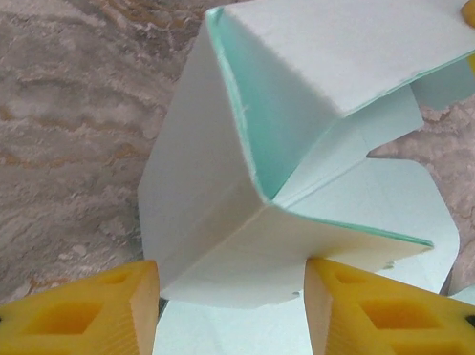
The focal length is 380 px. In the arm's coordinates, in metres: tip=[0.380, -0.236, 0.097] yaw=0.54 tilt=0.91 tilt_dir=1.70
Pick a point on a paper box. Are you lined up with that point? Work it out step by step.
Paper box: at (230, 198)
Going straight down, the gripper lands at: (212, 281)
Error right in the image ~ -0.010 m (as if seen from straight overhead; perspective puts the point's pixel right of the landing spot)
Error up in the image ~ 0.016 m
Image right, in the arm's axes = (cos(yaw), sin(yaw)) = (cos(0.54), sin(0.54)) = (0.858, 0.514)
Image up, in the arm's axes = (-sin(yaw), cos(yaw)) = (-0.514, 0.858)
Move = error right * image right + error up * image up = -0.010 * (0.858, 0.514) + 0.016 * (-0.514, 0.858) = (-0.017, 0.009) m
Target = tip + move = (0.380, -0.236) + (-0.017, 0.009) = (0.363, -0.227) m
Length of the move = sqrt((-0.017)**2 + 0.009**2) = 0.019 m
Lined up (within 0.02 m)? 0.019 < 0.02, so yes
